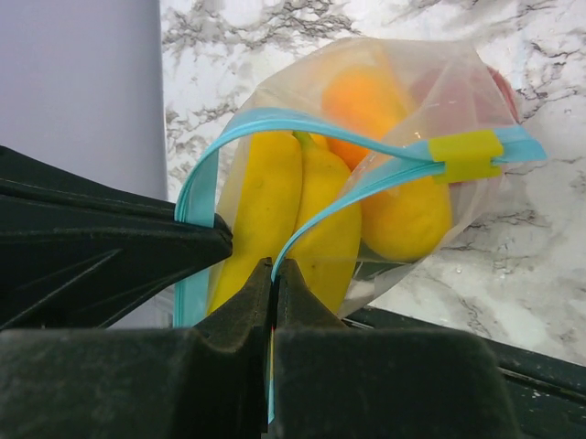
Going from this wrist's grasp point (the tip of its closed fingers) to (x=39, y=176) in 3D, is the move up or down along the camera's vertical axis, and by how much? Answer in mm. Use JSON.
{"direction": "up", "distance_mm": 34}

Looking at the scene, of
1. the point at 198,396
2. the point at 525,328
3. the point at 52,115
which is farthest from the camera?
the point at 52,115

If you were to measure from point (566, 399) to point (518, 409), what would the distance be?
0.04 m

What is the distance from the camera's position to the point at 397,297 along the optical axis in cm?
37.0

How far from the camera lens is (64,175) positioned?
117mm

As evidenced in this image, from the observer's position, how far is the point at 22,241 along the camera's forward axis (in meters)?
0.10

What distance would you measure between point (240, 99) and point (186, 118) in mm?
129

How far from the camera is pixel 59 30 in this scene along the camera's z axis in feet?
1.72

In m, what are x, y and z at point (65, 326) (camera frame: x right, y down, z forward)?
(-0.085, 0.038, 0.130)

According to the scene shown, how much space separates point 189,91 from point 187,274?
1.607 feet

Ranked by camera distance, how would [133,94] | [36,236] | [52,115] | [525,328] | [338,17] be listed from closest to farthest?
1. [36,236]
2. [525,328]
3. [338,17]
4. [52,115]
5. [133,94]

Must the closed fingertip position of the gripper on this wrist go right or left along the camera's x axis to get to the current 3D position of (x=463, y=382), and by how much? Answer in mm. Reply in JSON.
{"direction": "right", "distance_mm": 20}

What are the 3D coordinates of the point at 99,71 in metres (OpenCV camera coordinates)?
(-0.315, -0.241, 0.569)

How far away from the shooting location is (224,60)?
49.2 centimetres

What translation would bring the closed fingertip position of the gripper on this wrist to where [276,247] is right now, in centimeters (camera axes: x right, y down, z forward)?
(-0.2, -0.9, 0.3)

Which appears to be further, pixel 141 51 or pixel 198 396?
pixel 141 51

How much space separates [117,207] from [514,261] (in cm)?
30.4

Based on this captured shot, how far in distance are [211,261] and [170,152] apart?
1.716 ft

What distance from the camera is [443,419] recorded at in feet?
0.09

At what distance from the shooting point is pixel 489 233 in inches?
12.09

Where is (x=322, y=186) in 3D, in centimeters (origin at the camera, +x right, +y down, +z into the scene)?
(1.2, -1.6, 16.3)

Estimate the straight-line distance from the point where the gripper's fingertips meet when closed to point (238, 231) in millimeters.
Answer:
24

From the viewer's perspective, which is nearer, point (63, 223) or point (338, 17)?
point (63, 223)

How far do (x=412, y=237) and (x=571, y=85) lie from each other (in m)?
0.20

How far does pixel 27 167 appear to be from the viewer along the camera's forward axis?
11.3 cm

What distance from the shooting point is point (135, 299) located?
13.2 centimetres
